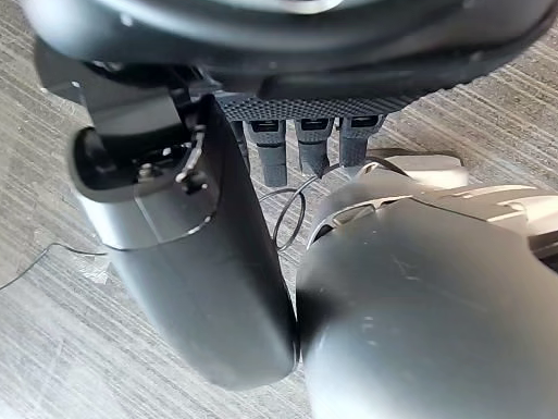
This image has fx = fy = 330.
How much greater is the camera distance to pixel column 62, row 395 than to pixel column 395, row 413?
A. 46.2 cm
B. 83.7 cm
B
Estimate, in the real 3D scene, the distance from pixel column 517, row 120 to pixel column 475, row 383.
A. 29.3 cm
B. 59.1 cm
B
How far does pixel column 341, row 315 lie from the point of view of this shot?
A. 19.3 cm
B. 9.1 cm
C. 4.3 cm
B
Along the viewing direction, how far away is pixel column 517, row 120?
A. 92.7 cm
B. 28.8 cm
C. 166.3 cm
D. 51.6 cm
D
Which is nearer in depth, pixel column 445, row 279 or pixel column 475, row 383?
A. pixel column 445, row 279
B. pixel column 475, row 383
B
